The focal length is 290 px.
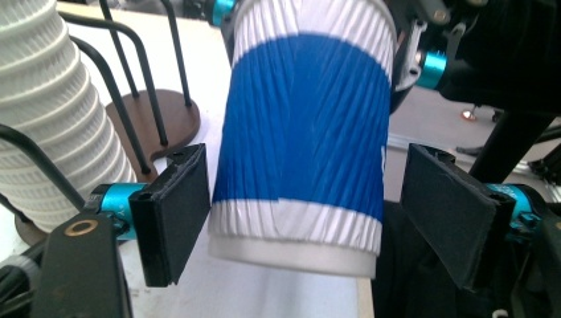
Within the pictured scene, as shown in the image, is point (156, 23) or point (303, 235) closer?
point (303, 235)

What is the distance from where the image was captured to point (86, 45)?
0.182 m

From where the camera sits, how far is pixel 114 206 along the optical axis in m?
0.073

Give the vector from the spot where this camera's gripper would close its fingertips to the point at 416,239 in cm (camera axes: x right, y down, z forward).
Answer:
(16.1, 9.4, 24.7)

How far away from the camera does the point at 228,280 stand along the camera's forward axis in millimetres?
216

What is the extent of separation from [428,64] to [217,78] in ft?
1.056

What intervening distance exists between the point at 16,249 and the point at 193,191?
23.0cm

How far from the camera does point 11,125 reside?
0.141 meters

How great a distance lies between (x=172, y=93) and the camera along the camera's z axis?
34.3 cm

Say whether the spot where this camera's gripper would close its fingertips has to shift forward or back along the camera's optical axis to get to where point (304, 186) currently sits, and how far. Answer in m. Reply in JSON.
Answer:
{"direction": "back", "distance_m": 0.023}

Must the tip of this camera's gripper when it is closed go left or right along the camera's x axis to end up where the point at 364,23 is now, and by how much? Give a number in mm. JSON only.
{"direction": "right", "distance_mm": 21}

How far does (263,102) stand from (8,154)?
0.495ft

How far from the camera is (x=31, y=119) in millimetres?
146

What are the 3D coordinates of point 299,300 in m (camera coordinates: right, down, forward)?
(0.014, 0.104, 0.211)

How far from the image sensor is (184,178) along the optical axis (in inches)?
3.04

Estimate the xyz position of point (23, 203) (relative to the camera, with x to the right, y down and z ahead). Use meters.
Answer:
(-0.167, 0.029, 0.185)

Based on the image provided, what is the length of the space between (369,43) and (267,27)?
3.8cm

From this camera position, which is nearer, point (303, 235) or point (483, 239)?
point (483, 239)

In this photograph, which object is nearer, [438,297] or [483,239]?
[483,239]

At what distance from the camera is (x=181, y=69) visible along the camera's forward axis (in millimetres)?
300

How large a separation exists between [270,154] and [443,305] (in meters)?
0.304

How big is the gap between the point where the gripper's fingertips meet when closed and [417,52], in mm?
70

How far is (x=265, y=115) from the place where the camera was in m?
0.098

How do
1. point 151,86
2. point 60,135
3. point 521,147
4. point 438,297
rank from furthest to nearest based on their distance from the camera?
point 521,147
point 438,297
point 151,86
point 60,135

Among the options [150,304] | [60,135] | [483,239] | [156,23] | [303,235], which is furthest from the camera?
[156,23]

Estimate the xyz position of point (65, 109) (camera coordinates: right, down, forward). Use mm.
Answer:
(-120, -28, 158)

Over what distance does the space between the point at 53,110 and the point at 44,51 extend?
31 mm
